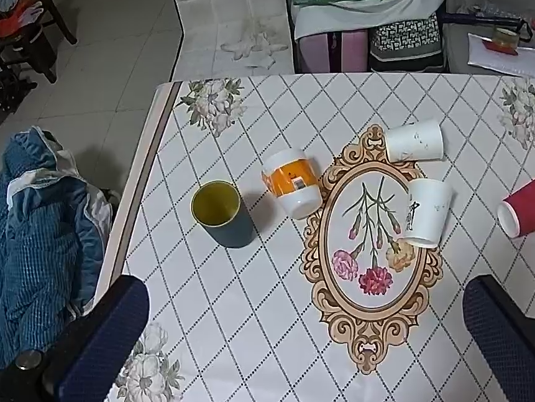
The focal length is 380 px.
**Question:** Does the orange-and-white cup seen at [290, 179] stretch wider than 3.8 in?
**Answer:** No

**Question:** If you measured the white paper cup seen at [428, 193] with a tape, what would you get along its longest side in inches?
**Answer:** 3.9

**Question:** How far from the camera would you say the orange-and-white cup seen at [290, 179] is in inches?
**Answer:** 21.5

**Question:** What's your best estimate of how long the orange-and-white cup seen at [290, 179] is in inches?
**Answer:** 4.0

**Question:** The blue cloth seen at [24, 266] is how far from the camera in inches?
**Answer:** 31.3

